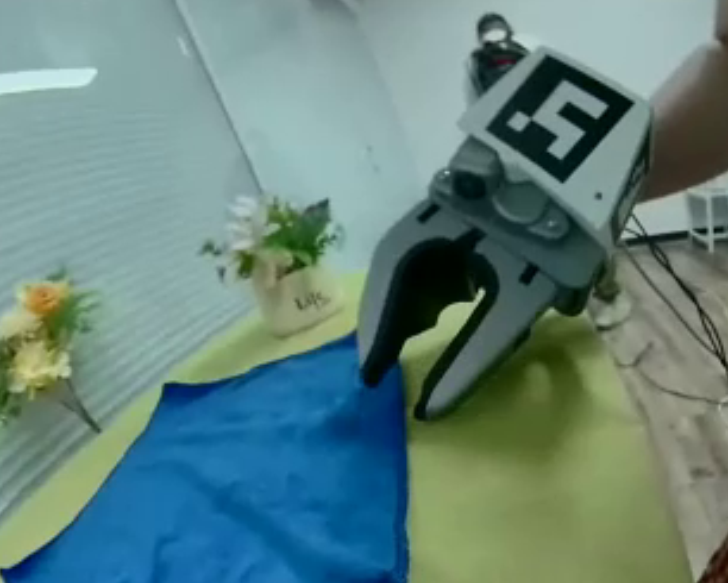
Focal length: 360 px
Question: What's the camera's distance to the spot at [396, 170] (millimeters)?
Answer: 2283 mm

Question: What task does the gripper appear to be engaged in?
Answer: Handling or folding a blue cloth

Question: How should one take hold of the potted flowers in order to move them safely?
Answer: Grip the pot, not the blossoms

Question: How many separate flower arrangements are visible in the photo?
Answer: Two flower arrangements

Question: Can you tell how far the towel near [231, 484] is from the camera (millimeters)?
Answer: 177 mm

